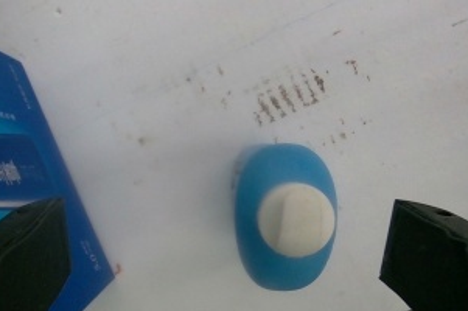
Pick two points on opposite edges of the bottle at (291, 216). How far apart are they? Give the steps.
Real size ≈ 5.0 cm
Opposite edges: (235, 219), (336, 214)
Apparent size = √((336 − 235)² + (219 − 214)²) = 101 px
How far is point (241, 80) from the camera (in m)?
0.326
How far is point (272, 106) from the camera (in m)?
0.325
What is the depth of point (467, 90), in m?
0.308
